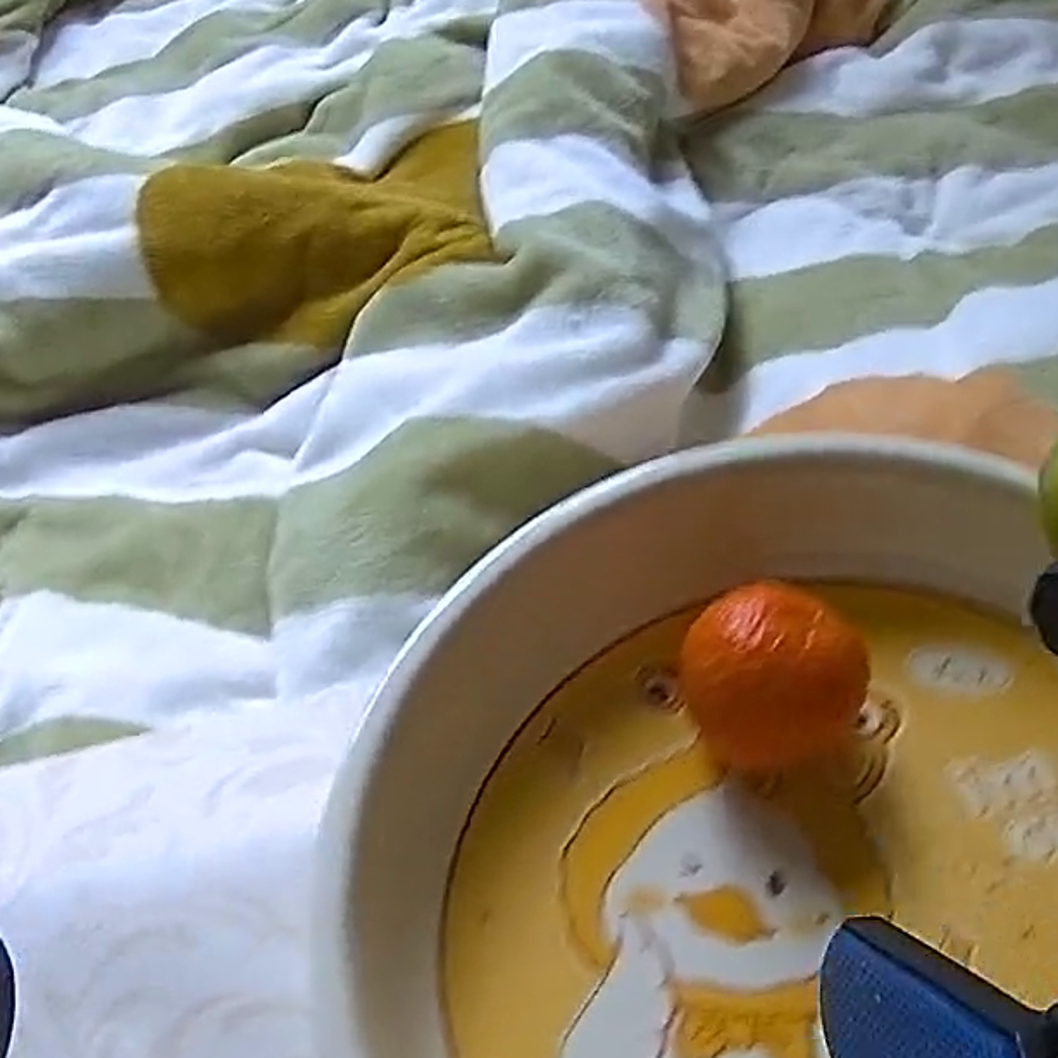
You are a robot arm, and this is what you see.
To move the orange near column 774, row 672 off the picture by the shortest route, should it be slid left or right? right
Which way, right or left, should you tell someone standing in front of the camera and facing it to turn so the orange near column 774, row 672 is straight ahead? left
